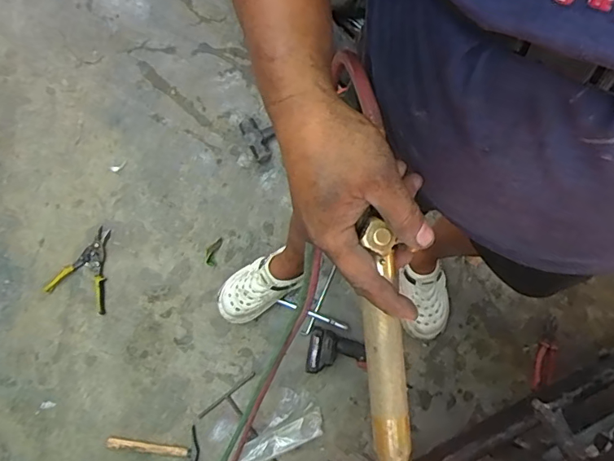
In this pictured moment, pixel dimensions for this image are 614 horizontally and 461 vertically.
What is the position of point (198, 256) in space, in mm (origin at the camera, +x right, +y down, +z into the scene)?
(-301, 71, 1302)

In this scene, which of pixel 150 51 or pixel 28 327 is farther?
pixel 150 51

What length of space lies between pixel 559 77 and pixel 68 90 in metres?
1.469

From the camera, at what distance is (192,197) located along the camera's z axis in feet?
4.415

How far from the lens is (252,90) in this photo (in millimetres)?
1410

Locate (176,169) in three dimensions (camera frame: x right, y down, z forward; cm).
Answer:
(-37.8, -17.8, 136.1)

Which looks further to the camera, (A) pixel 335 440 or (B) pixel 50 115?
(B) pixel 50 115

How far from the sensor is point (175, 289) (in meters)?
1.287

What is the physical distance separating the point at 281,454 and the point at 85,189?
89.4cm

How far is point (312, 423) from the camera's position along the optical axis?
1199mm

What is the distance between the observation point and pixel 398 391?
0.356 meters

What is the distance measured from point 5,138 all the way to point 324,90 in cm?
136.5

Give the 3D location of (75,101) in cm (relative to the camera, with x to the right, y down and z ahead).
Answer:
(-68.7, -38.3, 139.6)

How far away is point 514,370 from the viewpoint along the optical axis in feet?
4.025

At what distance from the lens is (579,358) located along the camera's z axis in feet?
4.047

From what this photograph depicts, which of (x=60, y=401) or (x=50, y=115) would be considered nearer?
(x=60, y=401)

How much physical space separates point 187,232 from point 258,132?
0.345m

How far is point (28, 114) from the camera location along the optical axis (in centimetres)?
137.6

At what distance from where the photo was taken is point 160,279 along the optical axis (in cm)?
128.9

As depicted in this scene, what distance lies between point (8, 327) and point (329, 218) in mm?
1256

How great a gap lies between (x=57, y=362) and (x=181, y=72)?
0.888 metres
